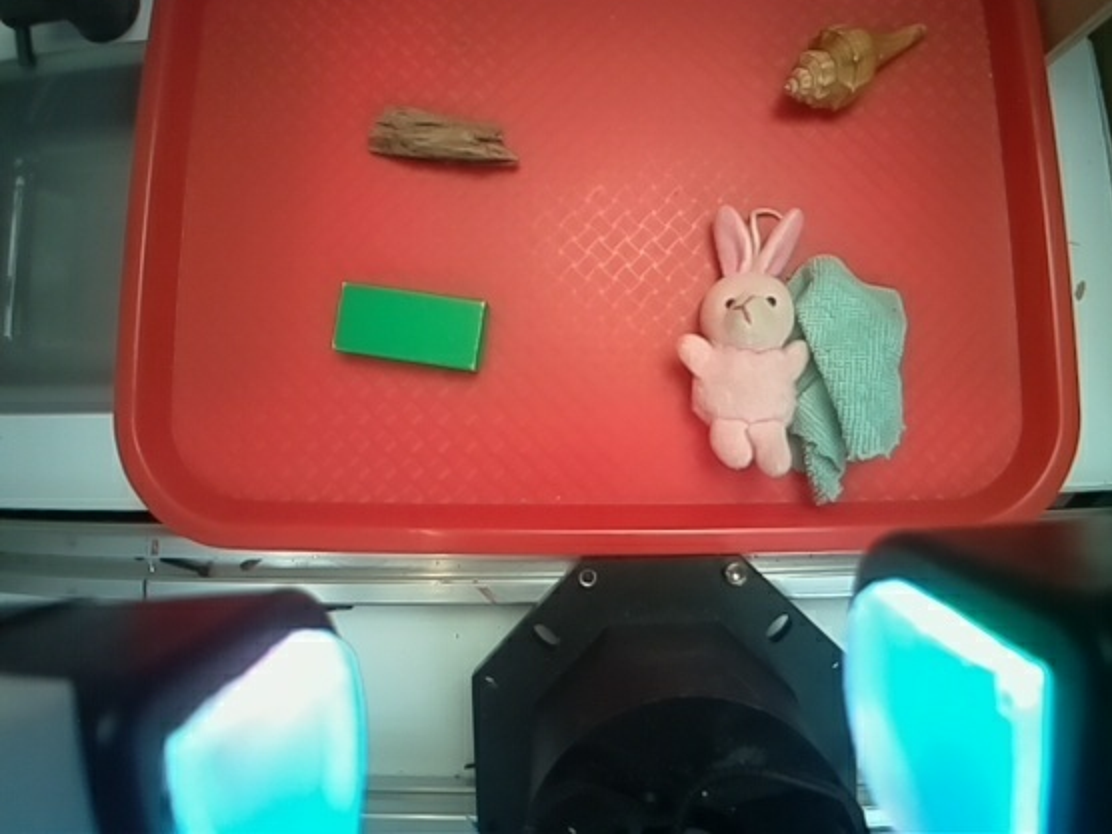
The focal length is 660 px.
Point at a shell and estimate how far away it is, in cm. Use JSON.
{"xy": [851, 69], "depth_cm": 27.5}
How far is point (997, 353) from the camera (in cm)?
29.0
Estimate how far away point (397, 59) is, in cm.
29.6
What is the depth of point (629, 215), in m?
0.29
